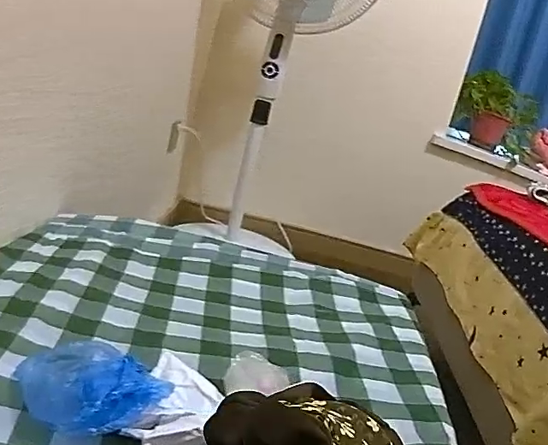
the surface at (248, 7) range from camera (metres): 1.3
the surface at (297, 137) range from camera (metres): 1.7
the surface at (205, 345) range from camera (metres): 0.5
the surface at (471, 373) range from camera (metres): 0.9
the surface at (323, 127) range from camera (metres): 1.7
the surface at (337, 116) range from camera (metres): 1.6
